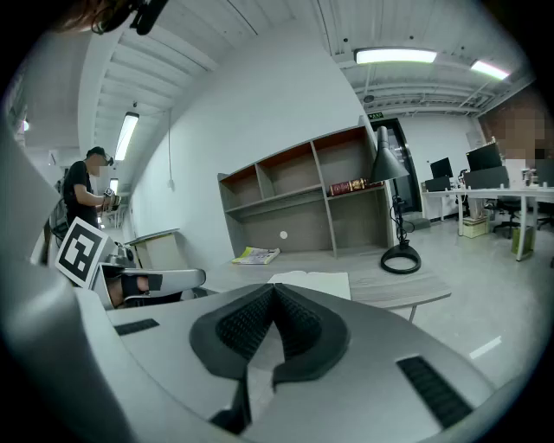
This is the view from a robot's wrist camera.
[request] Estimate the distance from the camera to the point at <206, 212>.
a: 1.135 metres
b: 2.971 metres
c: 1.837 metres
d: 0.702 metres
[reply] a
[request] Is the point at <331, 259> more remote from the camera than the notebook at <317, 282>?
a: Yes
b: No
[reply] a
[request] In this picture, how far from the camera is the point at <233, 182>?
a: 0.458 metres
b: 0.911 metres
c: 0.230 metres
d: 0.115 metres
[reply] b
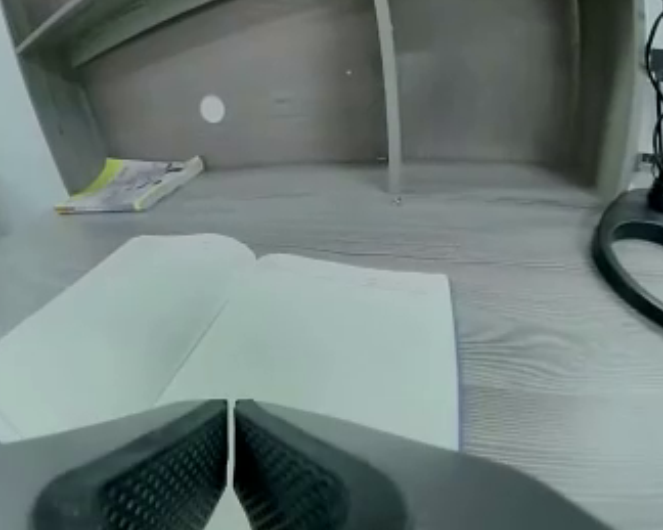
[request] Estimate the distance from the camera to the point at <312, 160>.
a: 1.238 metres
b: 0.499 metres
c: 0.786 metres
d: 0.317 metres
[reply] b
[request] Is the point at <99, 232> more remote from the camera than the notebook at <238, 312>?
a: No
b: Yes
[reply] b
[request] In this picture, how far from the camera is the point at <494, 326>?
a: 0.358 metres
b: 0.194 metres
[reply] b
